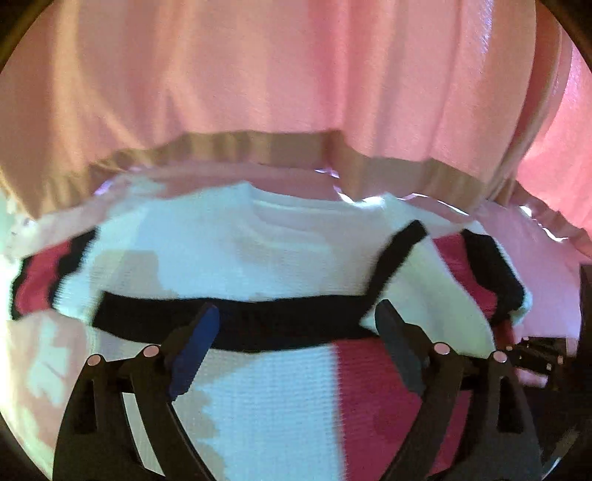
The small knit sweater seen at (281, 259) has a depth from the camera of 22.9 centimeters.
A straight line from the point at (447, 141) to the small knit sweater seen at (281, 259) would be 33.8 centimeters long.
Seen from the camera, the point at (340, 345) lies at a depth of 17.4 centimeters.
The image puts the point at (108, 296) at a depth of 17.5 centimeters.
